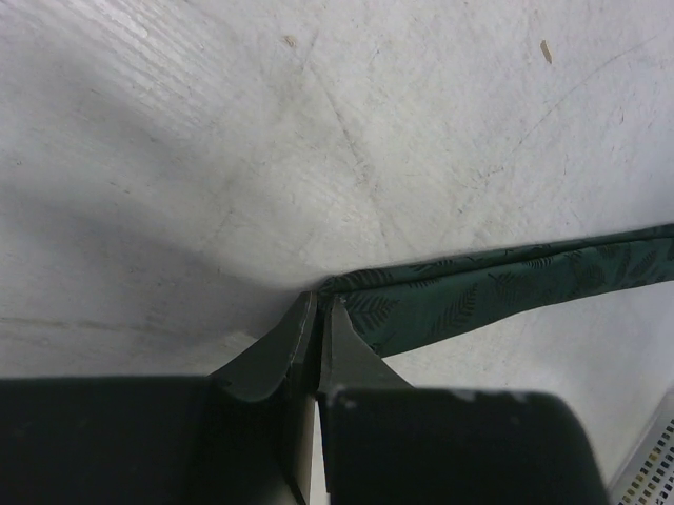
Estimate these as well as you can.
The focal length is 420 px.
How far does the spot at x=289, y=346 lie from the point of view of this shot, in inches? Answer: 3.7
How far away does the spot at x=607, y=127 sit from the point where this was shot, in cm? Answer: 22.7
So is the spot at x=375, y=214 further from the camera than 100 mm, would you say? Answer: yes
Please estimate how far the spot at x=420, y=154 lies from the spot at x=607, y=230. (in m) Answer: 0.188
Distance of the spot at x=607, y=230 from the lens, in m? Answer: 0.273
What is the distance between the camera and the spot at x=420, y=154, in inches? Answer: 6.2
